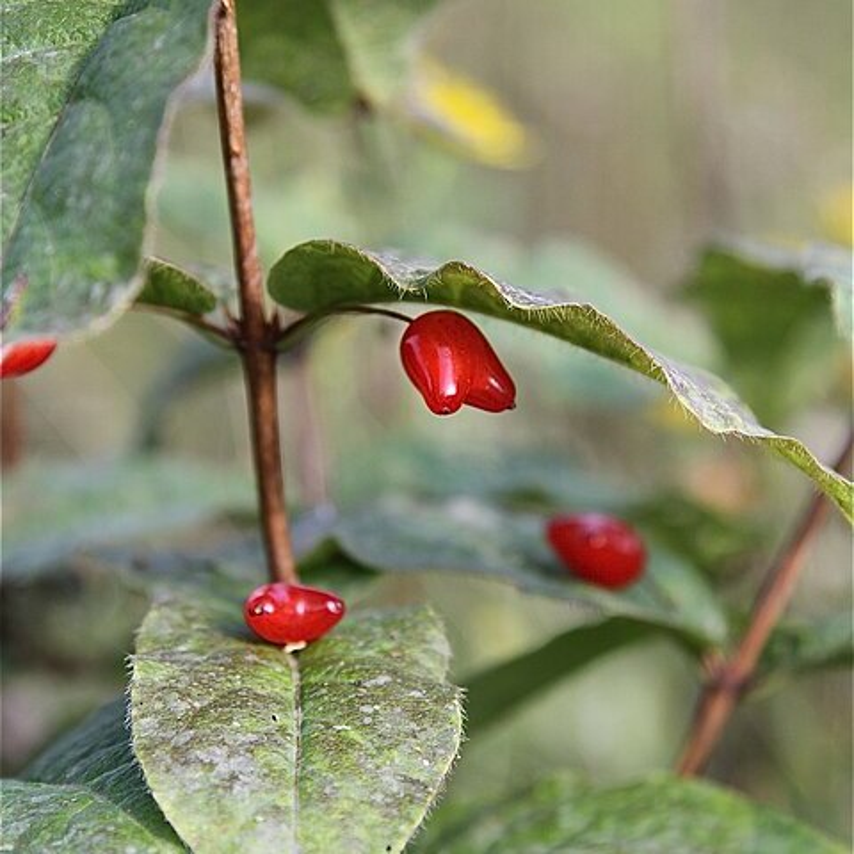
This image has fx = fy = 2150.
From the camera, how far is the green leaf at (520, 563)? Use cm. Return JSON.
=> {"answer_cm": 22.3}
